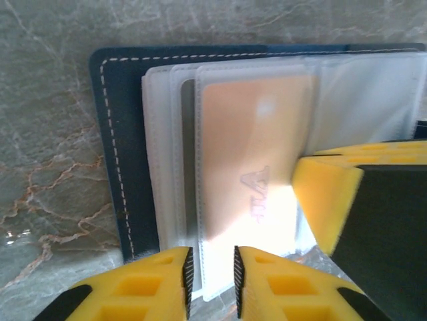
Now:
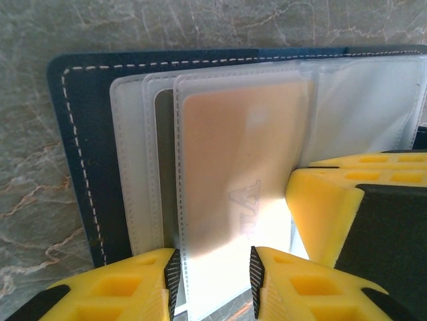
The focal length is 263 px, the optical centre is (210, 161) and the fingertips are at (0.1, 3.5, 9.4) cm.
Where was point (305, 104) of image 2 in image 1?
[309, 96]
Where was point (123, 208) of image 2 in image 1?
[150, 187]
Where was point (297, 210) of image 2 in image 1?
[303, 194]
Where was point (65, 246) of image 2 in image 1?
[94, 220]
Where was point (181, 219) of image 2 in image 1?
[199, 198]
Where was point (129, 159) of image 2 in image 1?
[158, 141]
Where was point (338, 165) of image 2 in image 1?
[340, 153]
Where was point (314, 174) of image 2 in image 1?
[318, 161]
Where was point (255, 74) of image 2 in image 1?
[265, 67]
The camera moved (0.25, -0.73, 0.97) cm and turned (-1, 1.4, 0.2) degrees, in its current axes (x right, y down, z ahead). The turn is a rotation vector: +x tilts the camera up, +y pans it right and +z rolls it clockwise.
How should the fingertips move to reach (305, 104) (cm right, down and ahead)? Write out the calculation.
In image 1: (309, 96)
Lens distortion: small
With the camera's turn undone = (309, 96) rotated by (1, -1.4, -0.2) degrees = (302, 91)
Disparity in y = 91 - 104 = -13 px
Pixels from centre = 91 - 161 = -70 px
Depth = (focal length * move down - pixels from centre * move ahead) / disparity = (263 * (-0.73) - (-70) * 0.97) / (-13) = (-191.99 - (-67.9)) / (-13) = -124.09 / (-13) = 9.5 cm
Right of the camera = (x - centre x) * depth / focal length = (305 - 210) * 9.5 / 263 = 3.4 cm
Down from the camera = (y - centre y) * depth / focal length = (104 - 161) * 9.5 / 263 = -2.1 cm
From the fingertips = (right, down, depth) - fingertips = (3.4, -2.1, 9.5) - (0.1, 3.5, 9.4) = (3.3, -5.6, 0.1) cm
Between the fingers? no
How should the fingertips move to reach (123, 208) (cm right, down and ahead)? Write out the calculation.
In image 1: (150, 187)
Lens distortion: small
With the camera's turn undone = (150, 187) rotated by (1, -1.4, -0.2) degrees = (143, 183)
Disparity in y = 183 - 208 = -25 px
Pixels from centre = 183 - 161 = 22 px
Depth = (focal length * move down - pixels from centre * move ahead) / disparity = (263 * (-0.73) - 22 * 0.97) / (-25) = (-191.99 - 21.34) / (-25) = -213.33 / (-25) = 8.5 cm
Right of the camera = (x - centre x) * depth / focal length = (123 - 210) * 8.5 / 263 = -2.8 cm
Down from the camera = (y - centre y) * depth / focal length = (208 - 161) * 8.5 / 263 = 1.5 cm
From the fingertips = (right, down, depth) - fingertips = (-2.8, 1.5, 8.5) - (0.1, 3.5, 9.4) = (-2.9, -2.0, -0.9) cm
Between the fingers? no
